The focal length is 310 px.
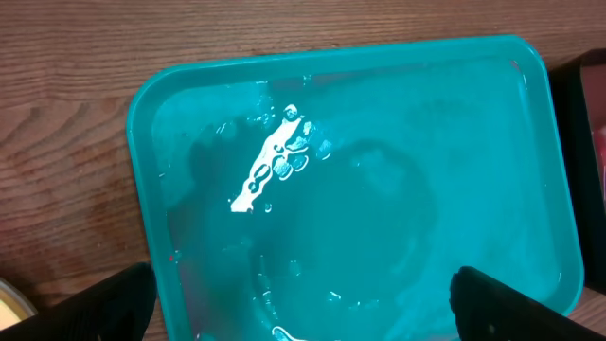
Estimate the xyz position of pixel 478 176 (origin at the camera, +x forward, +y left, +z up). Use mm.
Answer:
(316, -179, -5)

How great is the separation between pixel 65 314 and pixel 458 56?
35.5 centimetres

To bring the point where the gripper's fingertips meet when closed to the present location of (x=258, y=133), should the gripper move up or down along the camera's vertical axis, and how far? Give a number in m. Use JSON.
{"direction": "up", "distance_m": 0.065}

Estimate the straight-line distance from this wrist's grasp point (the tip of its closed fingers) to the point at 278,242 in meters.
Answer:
0.16

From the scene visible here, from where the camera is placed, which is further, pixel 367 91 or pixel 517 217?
pixel 517 217

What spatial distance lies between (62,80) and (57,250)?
0.12 m

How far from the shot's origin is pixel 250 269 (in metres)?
0.25

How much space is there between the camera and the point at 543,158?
13.31 inches

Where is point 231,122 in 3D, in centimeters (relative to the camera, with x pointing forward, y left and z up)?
(24.6, 5.9, 3.9)

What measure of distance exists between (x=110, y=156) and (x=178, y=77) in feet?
0.25

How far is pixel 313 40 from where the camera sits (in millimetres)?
272

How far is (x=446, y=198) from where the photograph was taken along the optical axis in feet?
0.99

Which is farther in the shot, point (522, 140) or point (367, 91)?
point (522, 140)

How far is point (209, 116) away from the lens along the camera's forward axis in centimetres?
24.1

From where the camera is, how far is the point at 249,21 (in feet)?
0.84

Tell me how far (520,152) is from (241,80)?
0.30 meters

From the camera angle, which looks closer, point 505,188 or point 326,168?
point 326,168

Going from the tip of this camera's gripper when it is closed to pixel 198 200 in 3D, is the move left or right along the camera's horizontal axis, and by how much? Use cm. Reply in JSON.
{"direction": "left", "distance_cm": 8.1}

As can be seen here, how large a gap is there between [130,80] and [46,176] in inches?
3.47

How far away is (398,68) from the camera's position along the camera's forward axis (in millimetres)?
293

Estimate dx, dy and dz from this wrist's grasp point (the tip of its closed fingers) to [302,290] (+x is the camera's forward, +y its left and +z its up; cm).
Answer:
(16.2, 0.1, -6.6)

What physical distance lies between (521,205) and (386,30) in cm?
23.5

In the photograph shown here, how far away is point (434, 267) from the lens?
0.30 meters

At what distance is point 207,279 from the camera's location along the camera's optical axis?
0.24m

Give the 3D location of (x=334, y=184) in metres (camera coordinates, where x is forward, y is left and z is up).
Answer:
(0.269, -0.026, -0.011)

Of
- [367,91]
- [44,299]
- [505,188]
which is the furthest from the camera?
[505,188]

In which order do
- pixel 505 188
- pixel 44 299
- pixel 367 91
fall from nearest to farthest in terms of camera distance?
1. pixel 44 299
2. pixel 367 91
3. pixel 505 188
